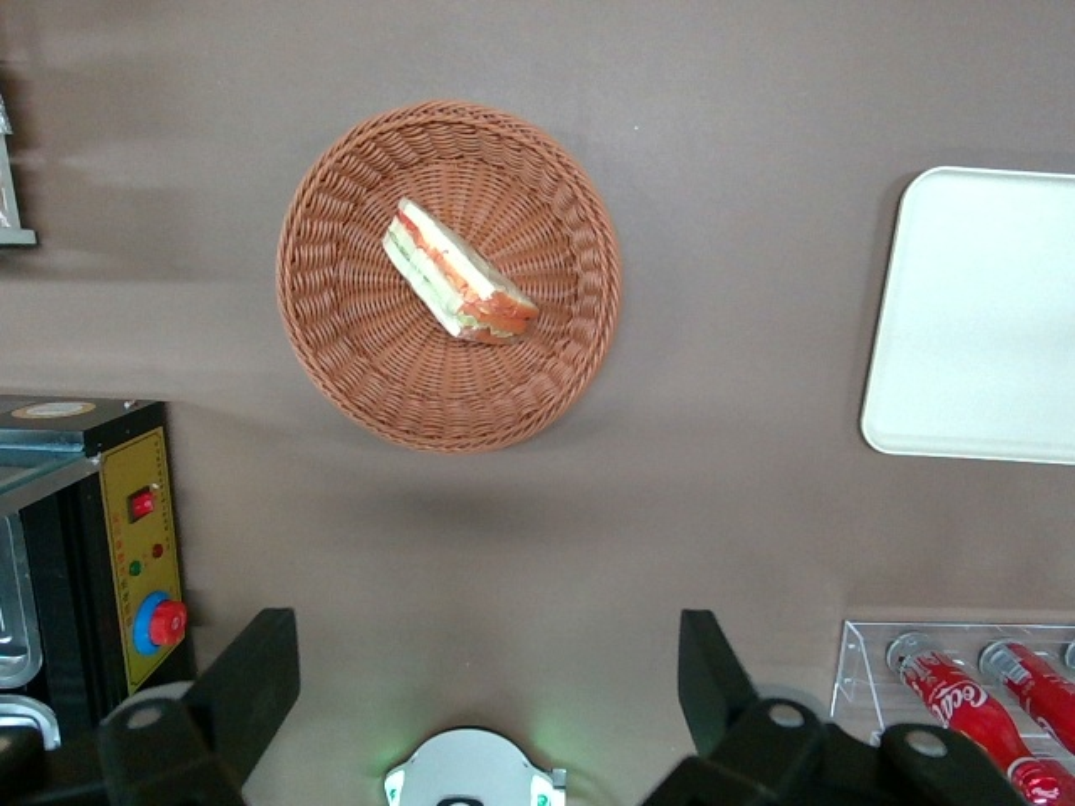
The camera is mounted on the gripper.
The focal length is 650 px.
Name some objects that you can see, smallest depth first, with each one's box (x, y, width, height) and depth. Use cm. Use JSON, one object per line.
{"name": "sandwich", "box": [381, 198, 158, 146], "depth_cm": 49.2}
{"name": "black and yellow machine", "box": [0, 396, 195, 350], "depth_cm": 55.0}
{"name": "red soda bottle", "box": [887, 633, 188, 173], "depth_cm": 60.4}
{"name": "round wicker basket", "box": [277, 101, 343, 352], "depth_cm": 60.8}
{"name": "white tray", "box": [862, 168, 213, 295], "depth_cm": 61.3}
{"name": "red soda bottle", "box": [979, 640, 96, 112], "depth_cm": 62.2}
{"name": "clear plastic bin", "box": [830, 621, 245, 151], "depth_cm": 70.5}

